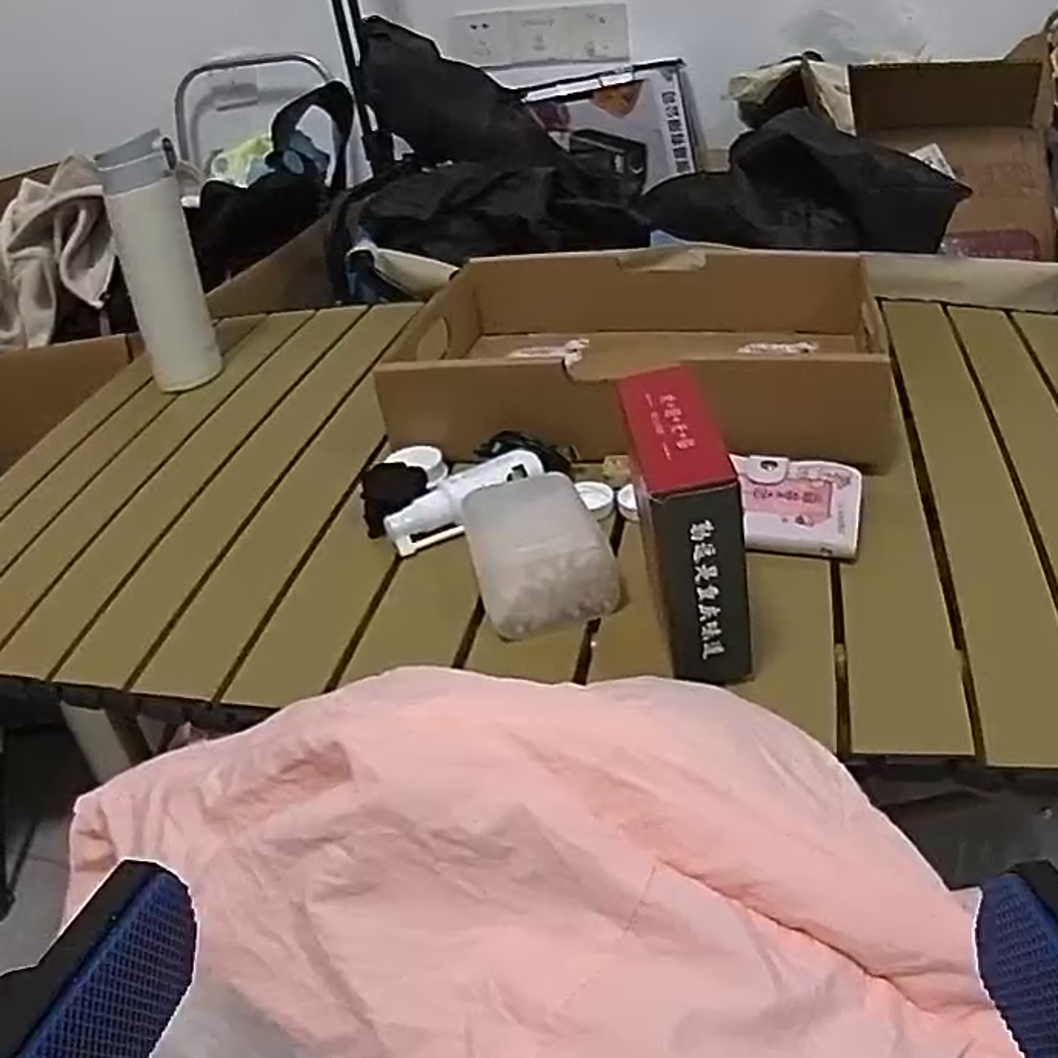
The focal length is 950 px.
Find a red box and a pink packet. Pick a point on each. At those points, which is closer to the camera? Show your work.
Red box: pixel (689, 517), depth ≈ 35.8 cm
Pink packet: pixel (794, 505), depth ≈ 49.8 cm
Depths: 35.8 < 49.8
Closer to the camera: red box
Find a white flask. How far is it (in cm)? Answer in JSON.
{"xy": [157, 263], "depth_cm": 68.8}
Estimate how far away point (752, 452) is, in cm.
55.6
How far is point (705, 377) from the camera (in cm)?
52.9
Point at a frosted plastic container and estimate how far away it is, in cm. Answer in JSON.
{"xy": [540, 558], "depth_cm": 44.3}
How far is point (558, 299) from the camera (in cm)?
72.5
